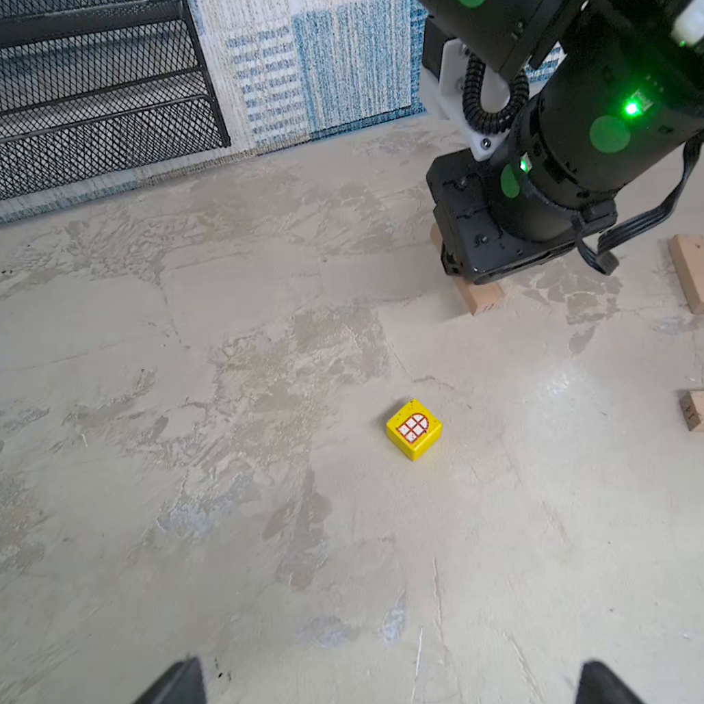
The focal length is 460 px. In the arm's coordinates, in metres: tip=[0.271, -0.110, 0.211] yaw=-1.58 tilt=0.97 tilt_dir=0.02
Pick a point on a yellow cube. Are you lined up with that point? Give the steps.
Yellow cube: at (413, 431)
Spot straight below the gripper: (401, 648)
Gap right in the picture ≈ 0.011 m
Gap up in the picture ≈ 0.124 m
Picture right, in the arm's axes = (cos(yaw), sin(yaw)) = (cos(-1.58), sin(-1.58)) = (-0.009, -1.000)
Picture up, in the arm's axes = (-sin(yaw), cos(yaw)) = (1.000, -0.009)
Move = gap right × picture right + gap up × picture up = 0.011 × (-0.009, -1.000) + 0.124 × (1.000, -0.009) = (0.124, -0.012) m
Target = tip + move = (0.271, -0.110) + (0.124, -0.012) = (0.395, -0.122) m
Distance to move = √(0.124² + (-0.012)²) = 0.125 m
Lined up (within 0.02 m)? 0.125 ≥ 0.02, so no
